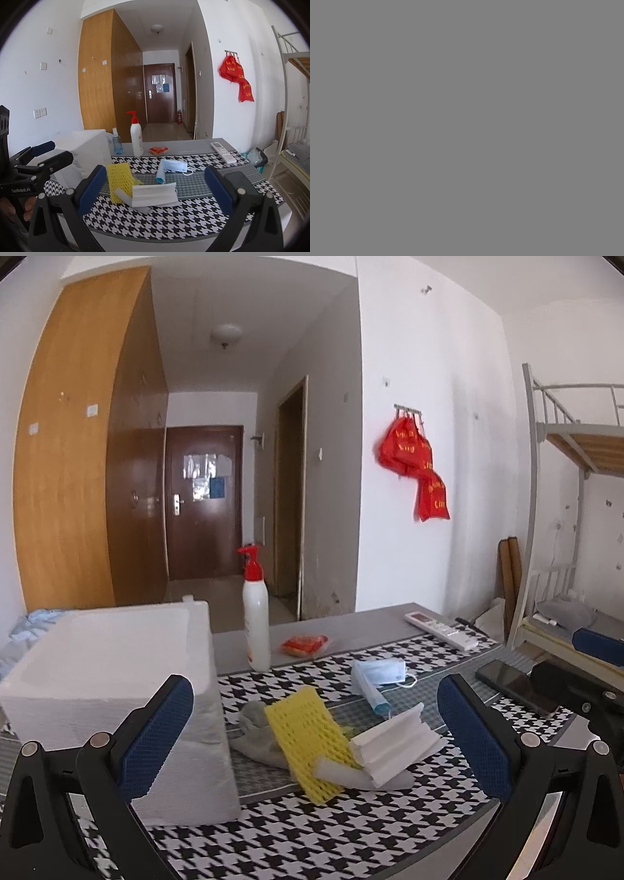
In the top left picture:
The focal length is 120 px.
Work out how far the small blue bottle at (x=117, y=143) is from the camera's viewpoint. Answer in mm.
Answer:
roughly 534 mm
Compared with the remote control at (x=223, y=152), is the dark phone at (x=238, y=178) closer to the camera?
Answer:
yep
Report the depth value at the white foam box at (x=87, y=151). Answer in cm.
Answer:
roughly 28.5 cm
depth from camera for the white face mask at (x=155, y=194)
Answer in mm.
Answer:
roughly 277 mm
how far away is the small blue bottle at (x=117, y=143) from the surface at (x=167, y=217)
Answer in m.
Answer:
roughly 0.400 m
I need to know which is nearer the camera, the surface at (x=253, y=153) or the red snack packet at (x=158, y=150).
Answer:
the red snack packet at (x=158, y=150)
